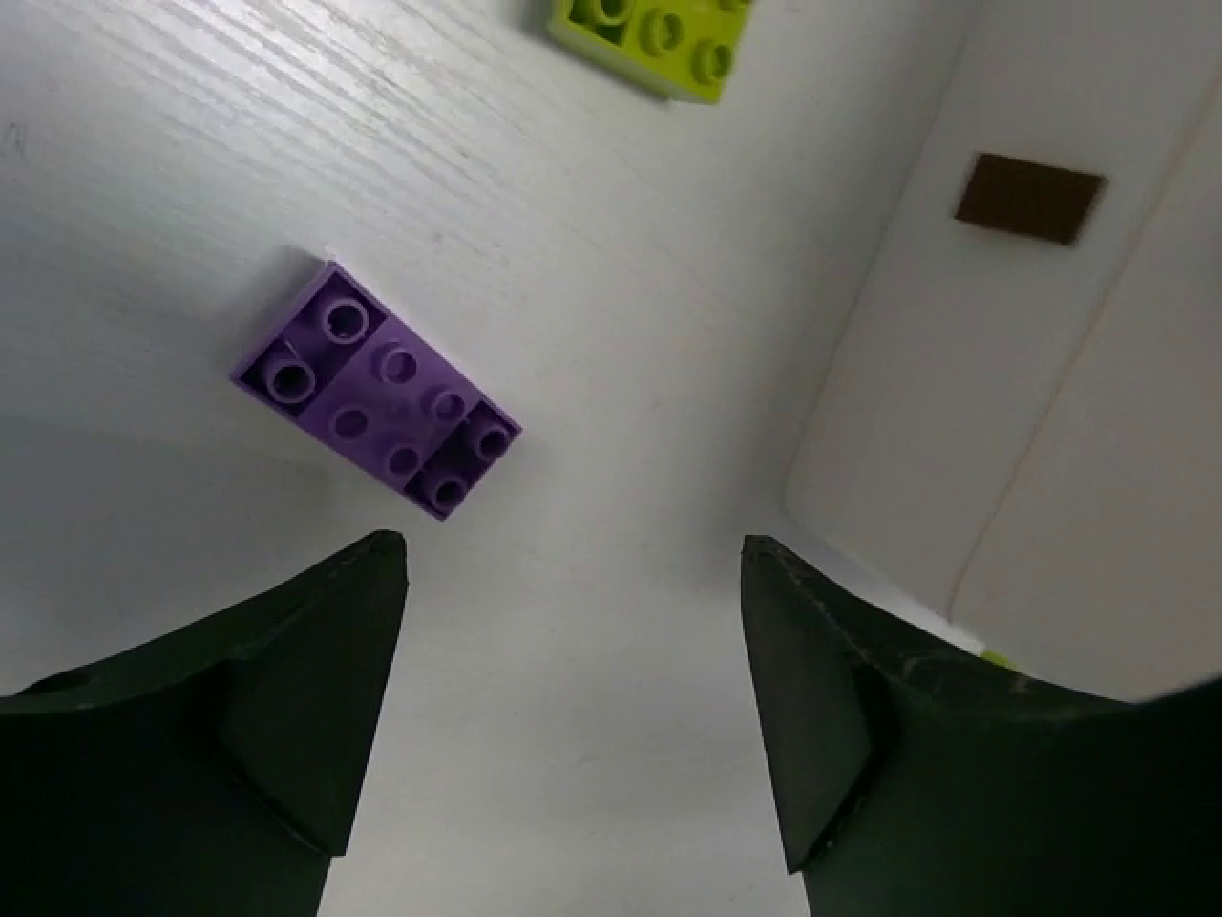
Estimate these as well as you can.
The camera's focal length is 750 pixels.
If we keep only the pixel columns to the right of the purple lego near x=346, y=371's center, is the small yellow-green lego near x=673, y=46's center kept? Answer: yes
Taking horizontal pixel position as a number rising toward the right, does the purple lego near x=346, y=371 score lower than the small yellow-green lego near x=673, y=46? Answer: yes
